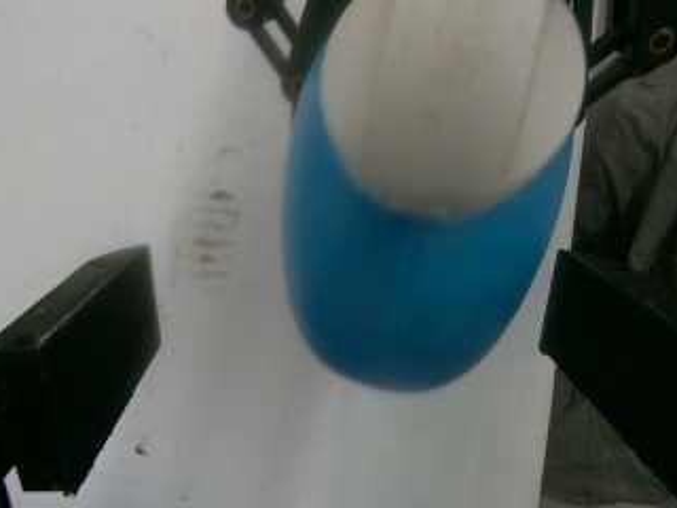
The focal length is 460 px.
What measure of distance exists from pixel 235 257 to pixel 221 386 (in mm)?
87

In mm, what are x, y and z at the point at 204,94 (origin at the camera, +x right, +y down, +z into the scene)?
(-98, -117, 328)

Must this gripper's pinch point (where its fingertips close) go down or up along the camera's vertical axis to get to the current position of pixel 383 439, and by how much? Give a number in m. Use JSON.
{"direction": "down", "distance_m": 0.112}

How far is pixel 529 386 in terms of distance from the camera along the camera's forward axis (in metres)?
0.304

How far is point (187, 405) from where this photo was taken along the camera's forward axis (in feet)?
0.985

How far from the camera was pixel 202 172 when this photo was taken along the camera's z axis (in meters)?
0.320

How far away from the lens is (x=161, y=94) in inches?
12.90

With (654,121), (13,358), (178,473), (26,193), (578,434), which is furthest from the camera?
(654,121)

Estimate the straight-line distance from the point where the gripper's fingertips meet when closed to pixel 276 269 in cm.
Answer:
20.3

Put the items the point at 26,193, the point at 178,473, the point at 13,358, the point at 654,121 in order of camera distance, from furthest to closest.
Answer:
the point at 654,121 → the point at 26,193 → the point at 178,473 → the point at 13,358

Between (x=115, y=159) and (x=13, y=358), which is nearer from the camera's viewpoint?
(x=13, y=358)

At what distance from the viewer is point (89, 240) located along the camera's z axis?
31.4 cm

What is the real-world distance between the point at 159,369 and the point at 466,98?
0.298 metres

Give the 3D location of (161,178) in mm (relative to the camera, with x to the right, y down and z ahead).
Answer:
(-127, -54, 320)

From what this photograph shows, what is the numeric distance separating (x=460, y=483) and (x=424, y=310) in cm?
26.0

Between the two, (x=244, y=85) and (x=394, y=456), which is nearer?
(x=394, y=456)

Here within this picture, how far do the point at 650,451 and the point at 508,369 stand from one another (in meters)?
0.240

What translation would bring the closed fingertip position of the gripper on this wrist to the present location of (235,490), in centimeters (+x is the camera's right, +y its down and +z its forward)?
(-6.8, 14.6, 18.0)

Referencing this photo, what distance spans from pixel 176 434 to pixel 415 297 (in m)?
0.274

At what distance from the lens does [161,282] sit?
311mm

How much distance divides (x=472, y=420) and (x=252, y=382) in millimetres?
144

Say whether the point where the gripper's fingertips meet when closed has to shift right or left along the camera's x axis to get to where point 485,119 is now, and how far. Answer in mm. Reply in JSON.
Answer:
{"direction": "right", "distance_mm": 17}

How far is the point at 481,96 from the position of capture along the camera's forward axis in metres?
0.057

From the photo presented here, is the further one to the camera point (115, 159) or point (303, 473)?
point (115, 159)

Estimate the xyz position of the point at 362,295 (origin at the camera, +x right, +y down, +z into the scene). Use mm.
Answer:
(4, 7, 82)

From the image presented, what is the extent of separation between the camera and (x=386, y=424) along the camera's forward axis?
300mm

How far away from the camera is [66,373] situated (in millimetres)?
68
